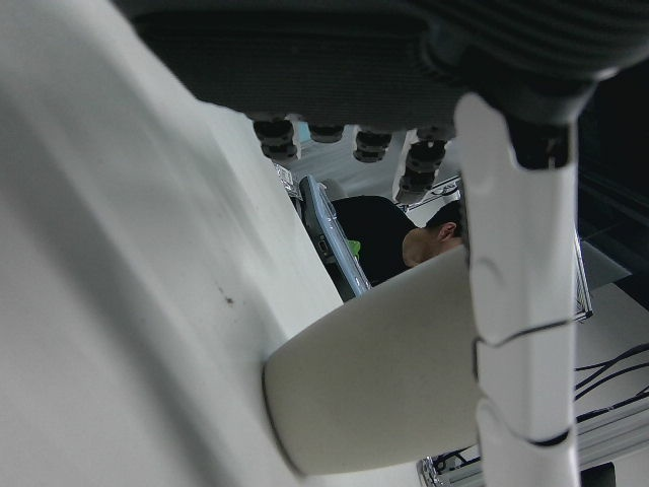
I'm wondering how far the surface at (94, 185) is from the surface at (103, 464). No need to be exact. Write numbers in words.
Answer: Seventy-three millimetres.
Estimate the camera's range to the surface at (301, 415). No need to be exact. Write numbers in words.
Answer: One hundred seventy-five millimetres.
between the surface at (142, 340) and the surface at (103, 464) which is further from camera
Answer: The surface at (142, 340).
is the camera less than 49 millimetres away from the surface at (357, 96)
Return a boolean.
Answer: False
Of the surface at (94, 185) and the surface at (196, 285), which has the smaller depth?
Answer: The surface at (94, 185).
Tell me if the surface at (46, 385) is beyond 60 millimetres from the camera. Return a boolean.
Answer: True
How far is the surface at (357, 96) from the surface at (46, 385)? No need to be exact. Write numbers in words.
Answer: Seventy-six millimetres.
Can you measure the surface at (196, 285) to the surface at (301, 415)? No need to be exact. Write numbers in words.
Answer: Sixty-two millimetres.
